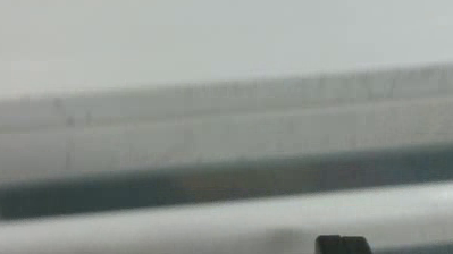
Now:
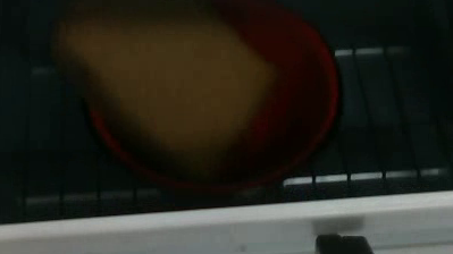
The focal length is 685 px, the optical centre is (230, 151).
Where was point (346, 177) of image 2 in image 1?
out of view
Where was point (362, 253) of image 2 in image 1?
on the gripper
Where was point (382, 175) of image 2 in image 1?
out of view
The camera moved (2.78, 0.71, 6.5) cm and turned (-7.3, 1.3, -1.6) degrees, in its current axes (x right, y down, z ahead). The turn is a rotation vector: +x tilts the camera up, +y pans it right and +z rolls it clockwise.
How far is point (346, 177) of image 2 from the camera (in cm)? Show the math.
In image 1: out of view, so can't triangulate
Depth by eye ~ 45.5 cm
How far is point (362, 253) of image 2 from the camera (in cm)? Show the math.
In image 1: it moves with the camera, so can't triangulate
Depth by eye ~ 16.1 cm
